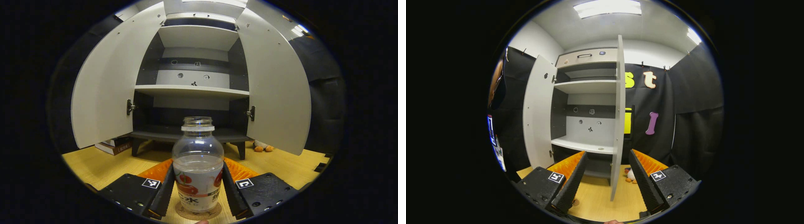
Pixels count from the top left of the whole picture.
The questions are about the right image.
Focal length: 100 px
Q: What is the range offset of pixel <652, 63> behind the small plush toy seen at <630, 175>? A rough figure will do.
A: 17 inches.
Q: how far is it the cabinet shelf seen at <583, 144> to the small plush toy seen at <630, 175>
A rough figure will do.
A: 18 inches.
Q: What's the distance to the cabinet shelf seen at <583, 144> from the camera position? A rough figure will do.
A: 26 inches.
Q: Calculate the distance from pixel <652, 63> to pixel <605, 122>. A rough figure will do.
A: 45 inches.
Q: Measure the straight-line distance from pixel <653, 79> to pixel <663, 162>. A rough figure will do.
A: 48 inches.
